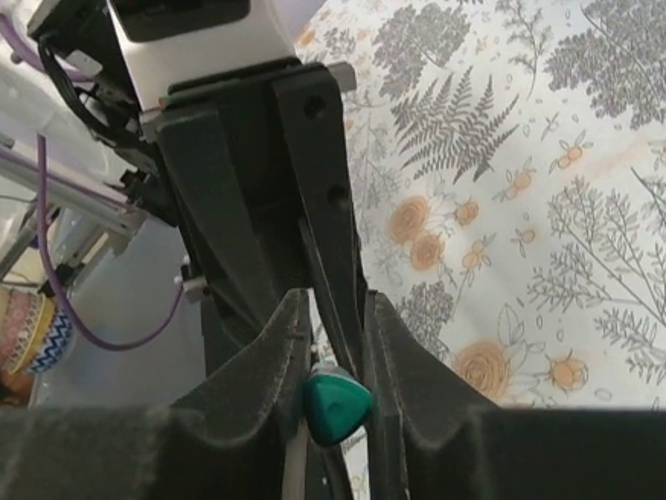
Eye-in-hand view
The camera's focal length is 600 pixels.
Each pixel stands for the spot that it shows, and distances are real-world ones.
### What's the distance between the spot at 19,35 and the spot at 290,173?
8.6 in

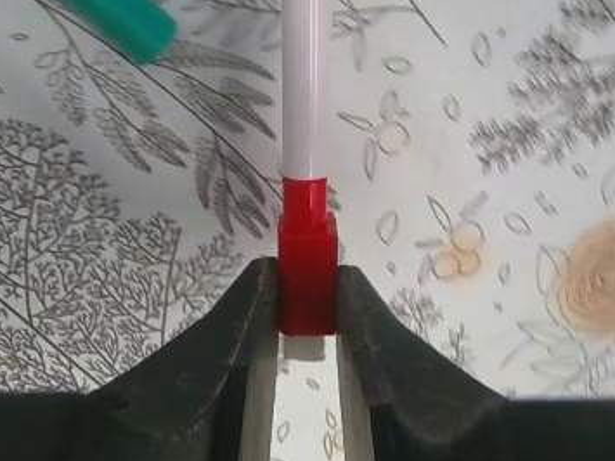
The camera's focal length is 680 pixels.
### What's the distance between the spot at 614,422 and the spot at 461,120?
5.4 in

